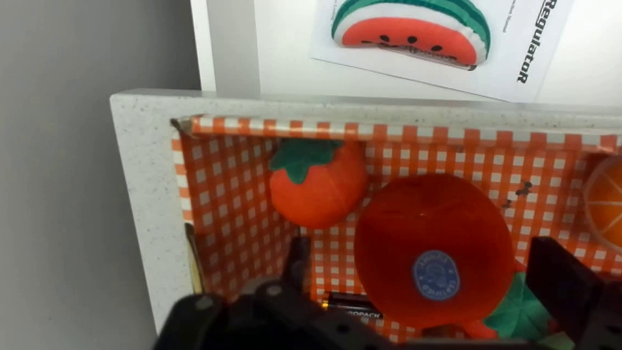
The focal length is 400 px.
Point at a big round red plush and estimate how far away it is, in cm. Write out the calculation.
Pixel: (429, 214)
Opposite edges: (355, 258), (511, 241)
Size in pixels = √((511 − 355)² + (258 − 241)²) = 157 px
Actual size ≈ 7.8 cm
Depth = focal length × actual size ÷ size in pixels = 400 × 7.8 ÷ 157 = 19.9 cm
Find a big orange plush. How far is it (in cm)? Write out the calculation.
Pixel: (317, 166)
Opposite edges: (270, 183), (367, 183)
Size in pixels = 367 − 270 = 97 px
Actual size ≈ 5.3 cm
Depth = focal length × actual size ÷ size in pixels = 400 × 5.3 ÷ 97 = 21.9 cm
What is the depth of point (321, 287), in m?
0.28
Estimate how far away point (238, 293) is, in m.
0.21
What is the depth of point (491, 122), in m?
0.23
